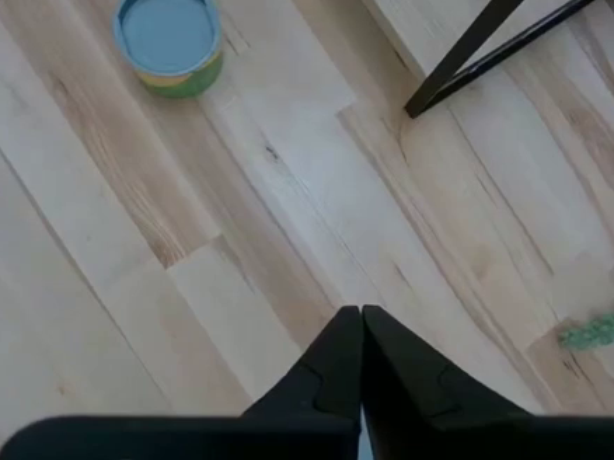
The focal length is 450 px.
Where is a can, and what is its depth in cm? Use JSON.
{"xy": [166, 24], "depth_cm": 28.3}
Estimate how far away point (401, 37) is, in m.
0.284
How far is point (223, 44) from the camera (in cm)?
31.6
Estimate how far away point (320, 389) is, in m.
0.065
